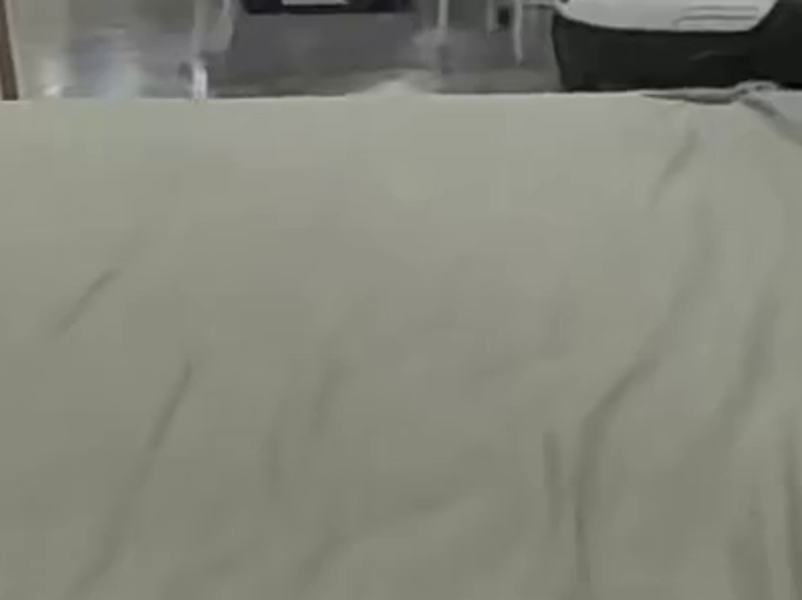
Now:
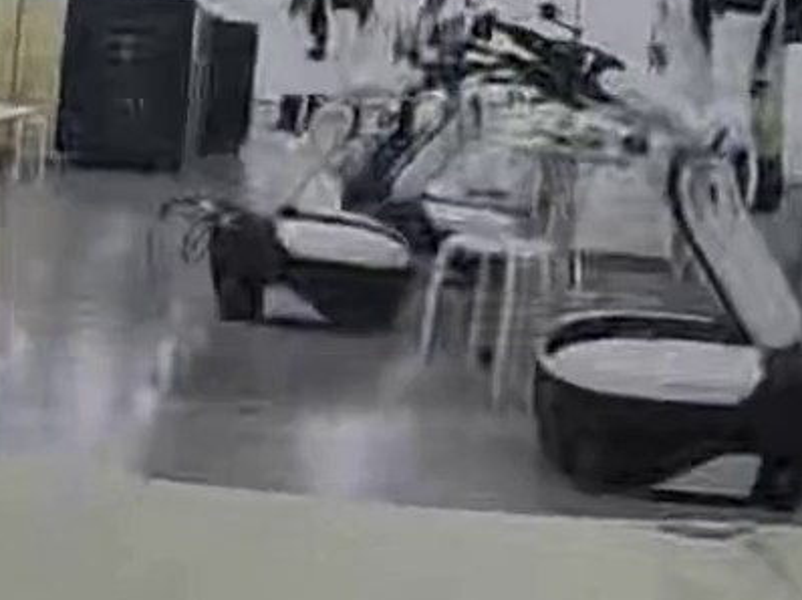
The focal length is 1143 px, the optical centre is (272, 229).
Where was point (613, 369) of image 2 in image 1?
[625, 5]
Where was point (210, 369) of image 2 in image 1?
[238, 60]
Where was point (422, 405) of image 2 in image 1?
[446, 69]
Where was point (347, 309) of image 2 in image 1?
out of view
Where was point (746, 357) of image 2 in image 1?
out of view
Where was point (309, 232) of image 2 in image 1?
out of view
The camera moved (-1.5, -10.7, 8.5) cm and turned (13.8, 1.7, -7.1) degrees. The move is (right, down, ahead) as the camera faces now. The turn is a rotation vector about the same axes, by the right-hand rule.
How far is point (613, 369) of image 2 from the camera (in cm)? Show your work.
Same point in image 1: (625, 5)
Lens distortion: too large to triangulate
Depth: about 246.1 cm
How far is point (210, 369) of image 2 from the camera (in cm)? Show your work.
Same point in image 1: (238, 60)
Lens distortion: small
Corrected for the turn = (238, 60) rotated by (-13.8, -1.7, 7.1) degrees = (208, 331)
Shift in y = 331 - 369 = -38 px
Pixels from centre = 331 - 229 = 102 px
Depth = (focal length * move down - pixels from centre * move ahead) / shift = (1143 * (-10.7) - 102 * 8.5) / (-38) = (-12230.1 - 867) / (-38) = -13097.1 / (-38) = 344.7 cm
